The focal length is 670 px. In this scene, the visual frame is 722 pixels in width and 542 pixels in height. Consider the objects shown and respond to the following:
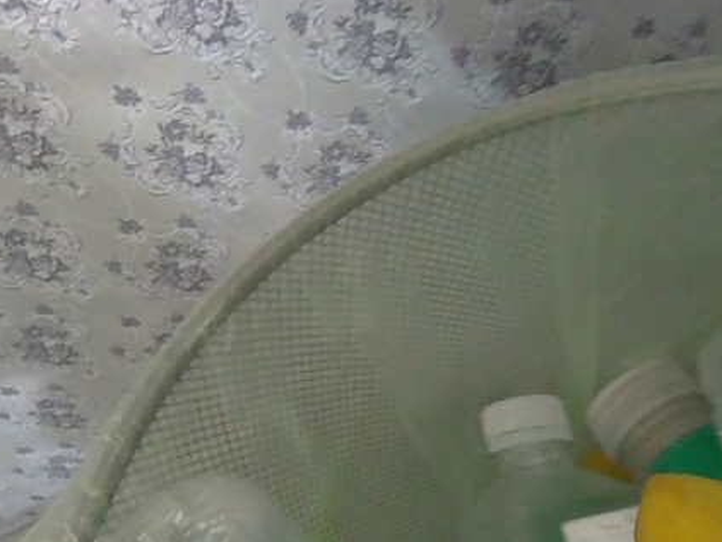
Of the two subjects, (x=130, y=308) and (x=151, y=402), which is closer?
(x=151, y=402)

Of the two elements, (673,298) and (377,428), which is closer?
(673,298)

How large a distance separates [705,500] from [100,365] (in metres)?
0.44

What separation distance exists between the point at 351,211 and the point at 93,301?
0.914 feet

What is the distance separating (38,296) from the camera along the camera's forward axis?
1.305 feet

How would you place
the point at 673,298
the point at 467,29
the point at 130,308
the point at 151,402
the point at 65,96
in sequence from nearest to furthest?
the point at 151,402
the point at 673,298
the point at 65,96
the point at 467,29
the point at 130,308

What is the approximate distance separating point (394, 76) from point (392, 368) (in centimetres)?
17.6

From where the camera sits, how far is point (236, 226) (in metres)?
0.39

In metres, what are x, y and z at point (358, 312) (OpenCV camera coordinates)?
(-0.001, 0.013, 0.208)

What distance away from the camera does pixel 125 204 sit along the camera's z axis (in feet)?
1.18

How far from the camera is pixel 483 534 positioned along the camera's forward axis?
0.785 ft

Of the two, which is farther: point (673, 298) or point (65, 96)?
point (65, 96)

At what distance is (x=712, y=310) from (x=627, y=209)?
49 mm

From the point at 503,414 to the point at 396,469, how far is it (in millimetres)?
45

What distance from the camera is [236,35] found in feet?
1.00

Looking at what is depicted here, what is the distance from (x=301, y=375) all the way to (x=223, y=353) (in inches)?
1.10

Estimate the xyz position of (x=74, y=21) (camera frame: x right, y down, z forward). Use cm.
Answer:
(-12.6, -11.0, 28.1)

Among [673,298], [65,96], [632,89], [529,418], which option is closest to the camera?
[632,89]

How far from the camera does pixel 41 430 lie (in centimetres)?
50.2

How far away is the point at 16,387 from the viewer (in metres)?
0.46

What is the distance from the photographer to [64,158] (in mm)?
330

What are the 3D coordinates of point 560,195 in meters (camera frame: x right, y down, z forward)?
(0.054, -0.021, 0.187)

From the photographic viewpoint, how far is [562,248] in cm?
20.0
